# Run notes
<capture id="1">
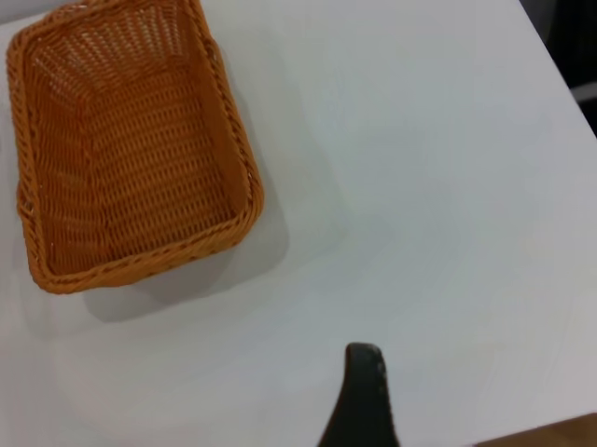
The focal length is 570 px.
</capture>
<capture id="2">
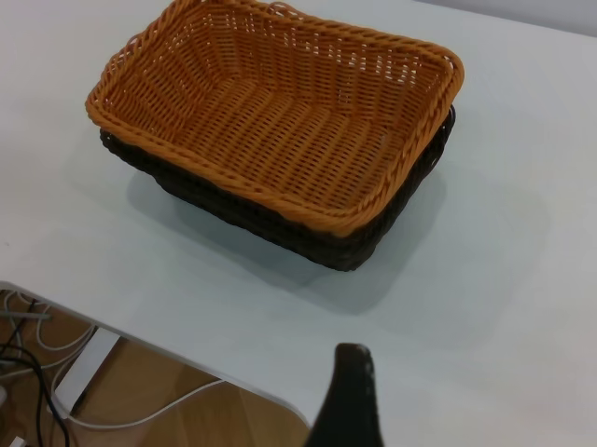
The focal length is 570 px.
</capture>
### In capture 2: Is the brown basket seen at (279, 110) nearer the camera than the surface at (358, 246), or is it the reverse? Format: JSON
{"value": "surface at (358, 246)"}

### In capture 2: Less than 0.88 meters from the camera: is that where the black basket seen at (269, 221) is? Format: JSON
{"value": true}

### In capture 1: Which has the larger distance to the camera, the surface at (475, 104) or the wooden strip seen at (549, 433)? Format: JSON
{"value": "surface at (475, 104)"}

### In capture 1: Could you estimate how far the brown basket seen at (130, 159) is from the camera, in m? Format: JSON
{"value_m": 0.594}

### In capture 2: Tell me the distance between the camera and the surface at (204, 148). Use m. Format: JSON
{"value_m": 0.588}

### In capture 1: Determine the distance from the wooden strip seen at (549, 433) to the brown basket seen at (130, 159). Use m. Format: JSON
{"value_m": 0.459}

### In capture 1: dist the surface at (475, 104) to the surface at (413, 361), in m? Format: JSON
{"value_m": 0.261}

